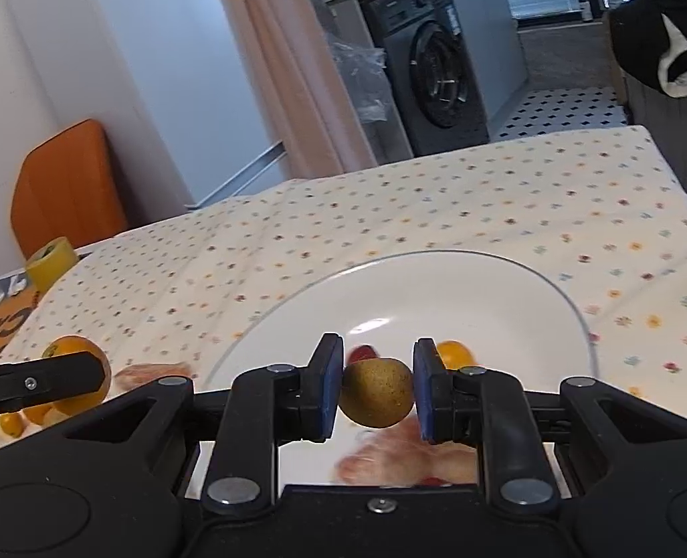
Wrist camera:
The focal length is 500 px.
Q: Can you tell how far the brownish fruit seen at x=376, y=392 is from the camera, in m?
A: Approximately 0.124 m.
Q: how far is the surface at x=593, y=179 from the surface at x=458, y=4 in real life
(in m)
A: Approximately 1.899 m.
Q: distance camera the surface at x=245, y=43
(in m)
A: Approximately 1.169 m.
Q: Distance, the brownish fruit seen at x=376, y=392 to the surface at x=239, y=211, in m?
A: Approximately 0.468 m.
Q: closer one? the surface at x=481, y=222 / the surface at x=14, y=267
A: The surface at x=481, y=222.
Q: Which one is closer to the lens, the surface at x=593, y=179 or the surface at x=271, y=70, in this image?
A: The surface at x=593, y=179.
